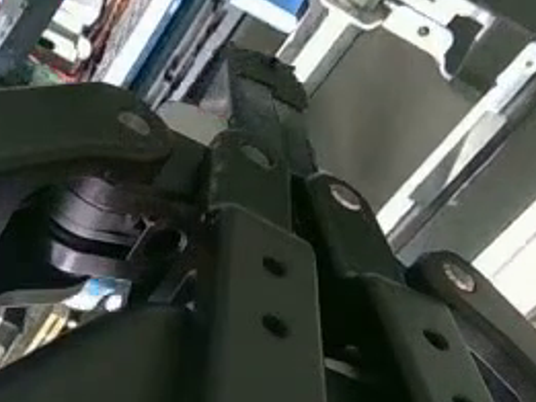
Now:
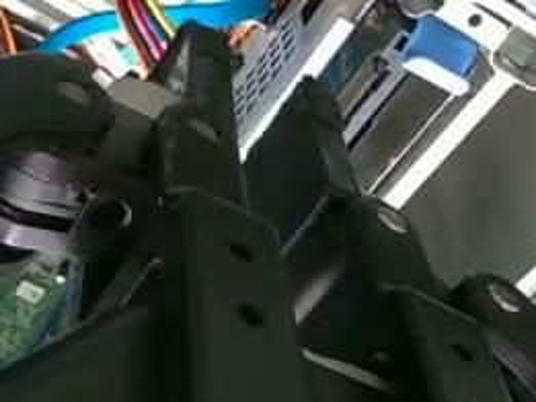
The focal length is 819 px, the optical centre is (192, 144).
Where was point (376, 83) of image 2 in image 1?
[215, 23]
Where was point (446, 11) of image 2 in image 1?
out of view
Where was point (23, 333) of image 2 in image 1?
out of view
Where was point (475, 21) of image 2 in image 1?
out of view
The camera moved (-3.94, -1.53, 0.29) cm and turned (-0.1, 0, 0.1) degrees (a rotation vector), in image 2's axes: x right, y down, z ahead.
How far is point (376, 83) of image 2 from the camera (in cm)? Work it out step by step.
Match in image 1: (215, 23)
Lens distortion: small
With the camera's turn undone = (215, 23) rotated by (0.1, 0, -0.1) degrees = (215, 21)
Shift in x = 215 - 376 = -161 px
Pixels from centre = 215 - 192 = 23 px
Depth = (focal length · move right - pixels from centre · move ahead) / shift = (819 · (-3.94) - 23 · 0.29) / (-161) = (-3226.86 - 6.67) / (-161) = -3233.53 / (-161) = 20.1 cm
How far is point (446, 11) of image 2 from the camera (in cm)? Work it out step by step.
Match in image 1: out of view, so can't triangulate
Depth ≈ 18.3 cm
